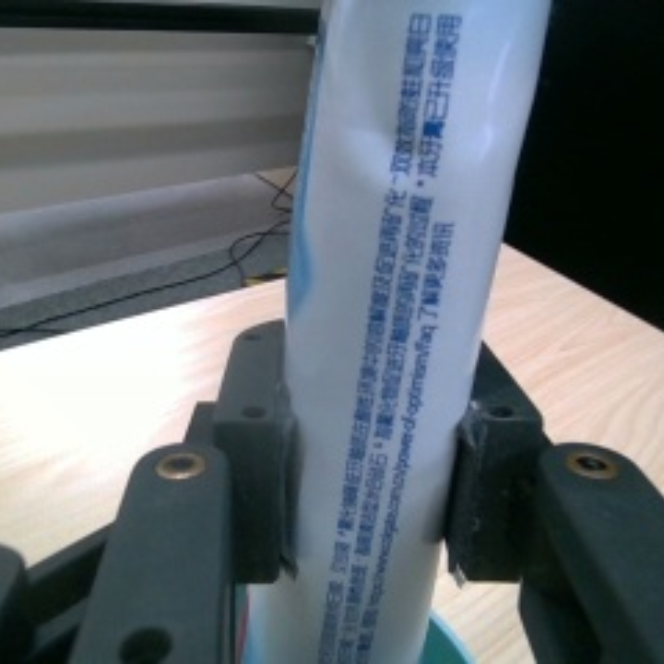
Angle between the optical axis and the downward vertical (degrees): 56
